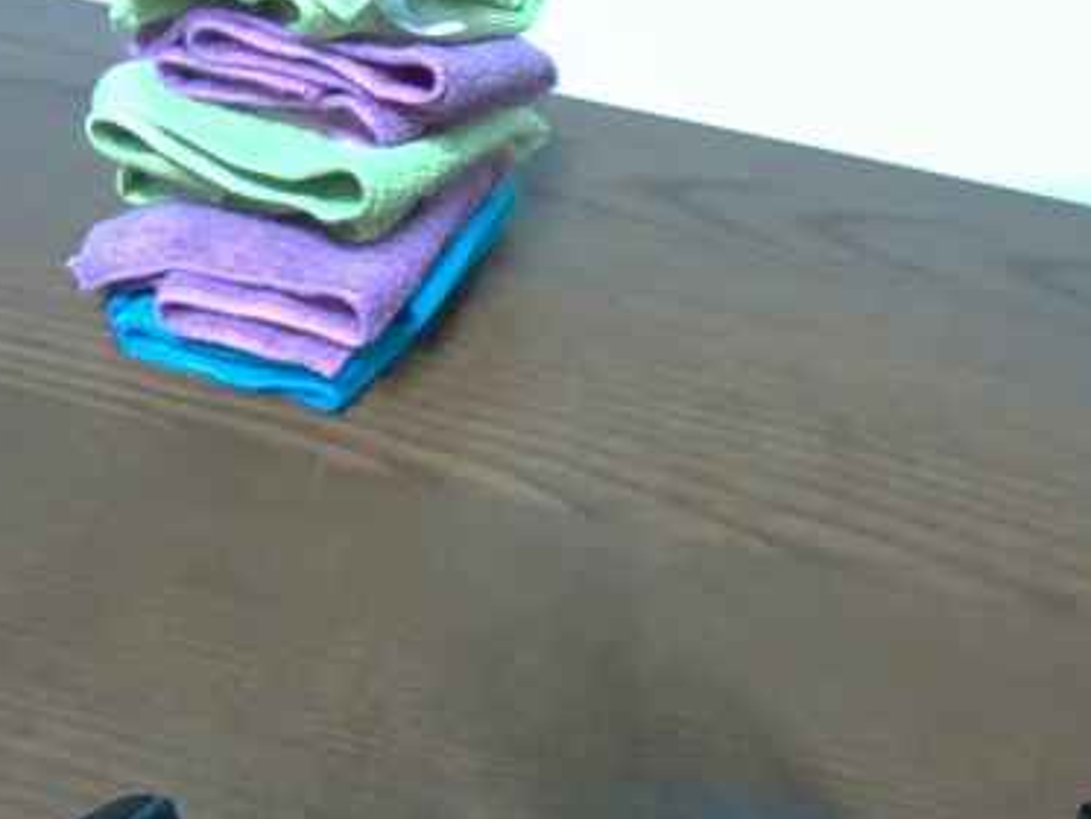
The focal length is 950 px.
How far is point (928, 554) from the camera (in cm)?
33.5
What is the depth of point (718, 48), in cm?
56.9
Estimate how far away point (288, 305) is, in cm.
32.0
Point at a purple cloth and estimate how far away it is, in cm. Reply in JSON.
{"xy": [370, 89], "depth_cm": 31.4}
